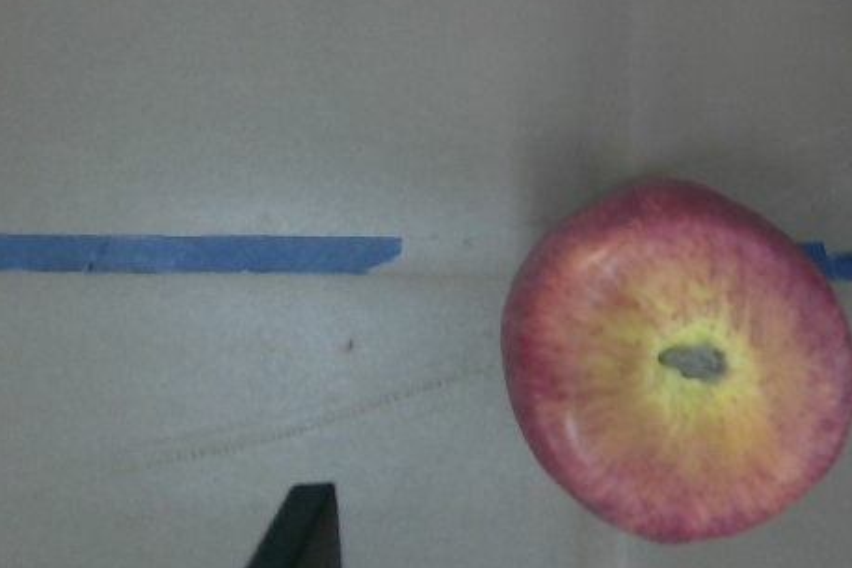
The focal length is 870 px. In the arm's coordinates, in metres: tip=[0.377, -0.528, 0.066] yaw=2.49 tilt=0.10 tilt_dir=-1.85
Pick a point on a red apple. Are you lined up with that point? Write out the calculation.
Red apple: at (678, 358)
Spot straight below the gripper: (594, 480)
Offset right in the picture ≈ 0.017 m
Offset up in the picture ≈ 0.024 m
Picture right, in the arm's axes = (cos(yaw), sin(yaw)) = (cos(2.49), sin(2.49)) = (-0.795, 0.606)
Picture up, in the arm's axes = (-sin(yaw), cos(yaw)) = (-0.606, -0.795)
Move = offset right × picture right + offset up × picture up = 0.017 × (-0.795, 0.606) + 0.024 × (-0.606, -0.795) = (-0.028, -0.009) m
New position = tip + move = (0.377, -0.528) + (-0.028, -0.009) = (0.349, -0.537) m
Distance to move = √((-0.028)² + (-0.009)²) = 0.029 m
Lined up (within 0.02 m)? 0.029 ≥ 0.02, so no
